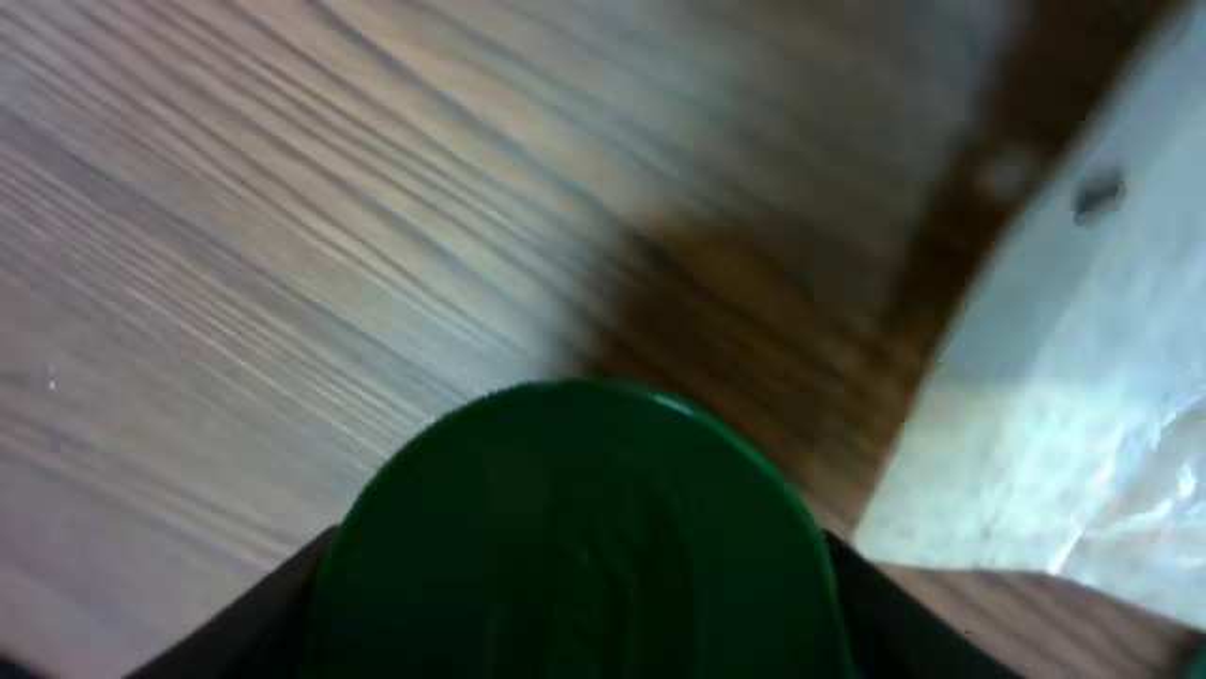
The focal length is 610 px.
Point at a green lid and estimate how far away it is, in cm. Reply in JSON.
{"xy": [579, 540], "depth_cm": 7.0}
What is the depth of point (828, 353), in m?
0.128
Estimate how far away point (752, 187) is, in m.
0.117
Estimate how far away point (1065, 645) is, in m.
0.145
